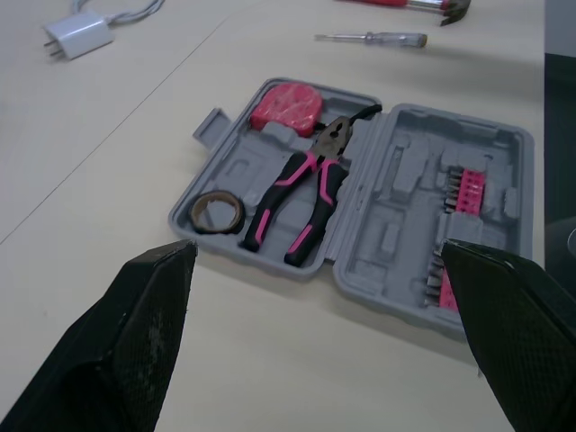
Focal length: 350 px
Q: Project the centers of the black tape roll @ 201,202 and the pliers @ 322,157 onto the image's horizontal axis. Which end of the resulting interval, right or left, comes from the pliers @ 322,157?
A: right
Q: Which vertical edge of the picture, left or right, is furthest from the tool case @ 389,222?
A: left
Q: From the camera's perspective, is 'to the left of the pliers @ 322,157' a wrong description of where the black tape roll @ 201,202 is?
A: no
